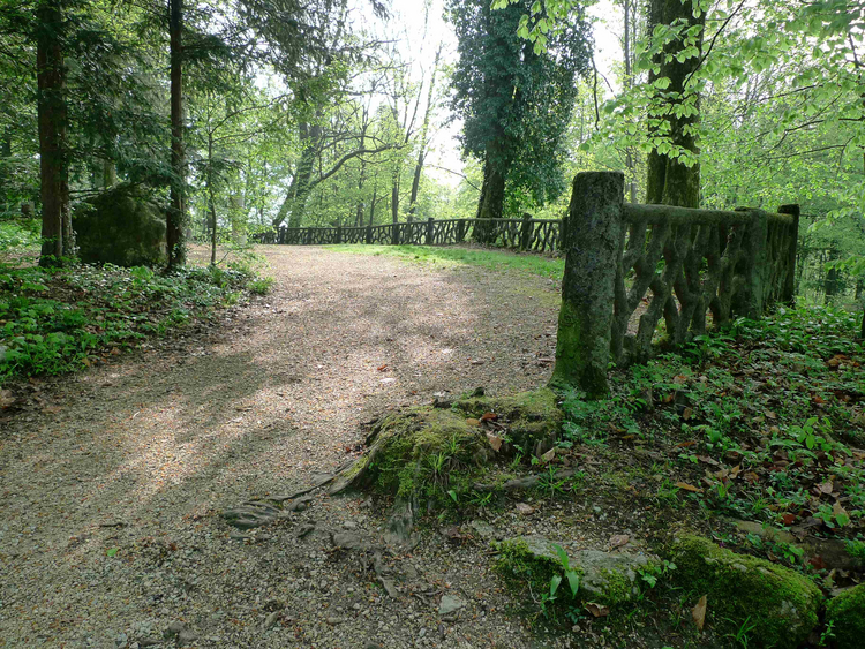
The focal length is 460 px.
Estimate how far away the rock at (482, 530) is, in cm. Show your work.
Edges: (473, 520), (492, 538)
Actual span ~ 14.7 cm
Apparent span = sqrt((492 - 473)**2 + (538 - 520)**2) = 26 px
Depth = focal length * actual span / apparent span = 460 * 14.7 / 26 = 260.1 cm
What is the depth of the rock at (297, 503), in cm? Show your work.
Edges: (287, 510), (312, 497)
Actual span ~ 17.9 cm
Apparent span = sqrt((312 - 287)**2 + (510 - 497)**2) = 28 px
Depth = focal length * actual span / apparent span = 460 * 17.9 / 28 = 294.1 cm
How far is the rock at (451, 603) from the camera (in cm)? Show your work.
Edges: (439, 604), (464, 604)
Actual span ~ 11.9 cm
Apparent span = 464 - 439 = 25 px
Depth = focal length * actual span / apparent span = 460 * 11.9 / 25 = 219.0 cm
